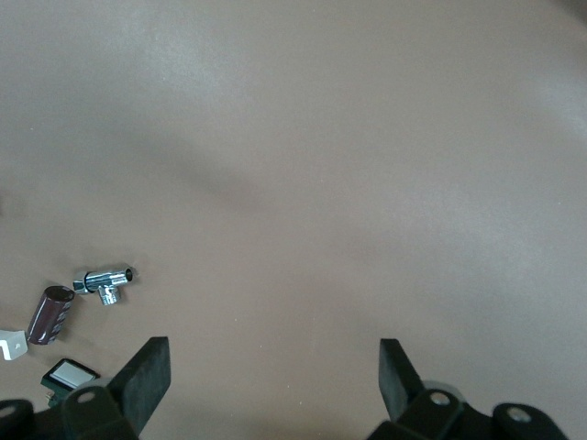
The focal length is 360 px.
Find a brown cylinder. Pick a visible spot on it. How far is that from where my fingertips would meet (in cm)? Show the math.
Where the fingertips would meet: at (274, 358), depth ≈ 16.4 cm
Brown cylinder: at (53, 306), depth ≈ 38.2 cm
Ahead = object depth - fingertip depth = 38.2 - 16.4 = 21.8 cm
Right of the fingertips ≈ -25.3 cm
Down from the fingertips ≈ 2.8 cm
Distance = √(ahead² + right² + down²) = √(21.8² + (-25.3)² + 2.8²) = 33.5 cm
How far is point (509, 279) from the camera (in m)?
0.38
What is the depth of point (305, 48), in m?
0.35
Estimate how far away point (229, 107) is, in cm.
36.0
